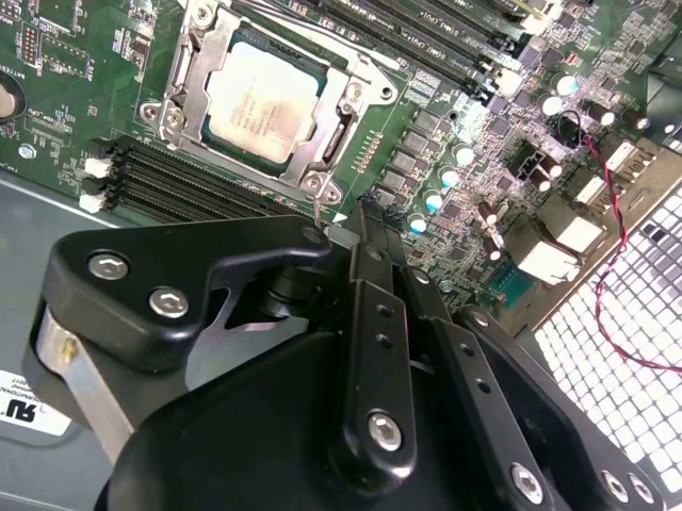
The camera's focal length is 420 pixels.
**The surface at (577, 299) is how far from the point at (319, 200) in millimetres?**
Around 130 millimeters.

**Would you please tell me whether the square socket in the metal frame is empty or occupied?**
Occupied by a chip

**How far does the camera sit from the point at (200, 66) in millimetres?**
The depth is 177 millimeters.

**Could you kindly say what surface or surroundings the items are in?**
They are in what looks like a grey metal case with a perforated grille.

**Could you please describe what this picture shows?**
A black mechanical gripper reaches over a green circuit board with a square silver chip, black slots and many small electronic components.

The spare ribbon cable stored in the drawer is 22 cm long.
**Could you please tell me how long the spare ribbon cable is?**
22 cm

